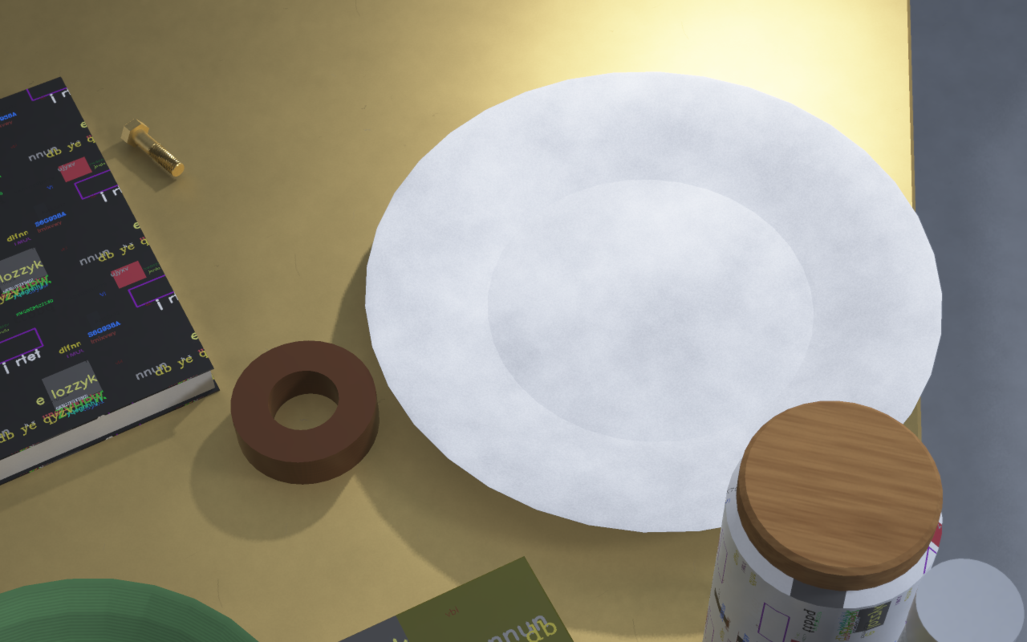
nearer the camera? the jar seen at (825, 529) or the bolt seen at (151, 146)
The jar is closest.
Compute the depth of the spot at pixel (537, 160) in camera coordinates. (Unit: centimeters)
Roughly 88.1 centimeters.
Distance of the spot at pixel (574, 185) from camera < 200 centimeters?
Yes
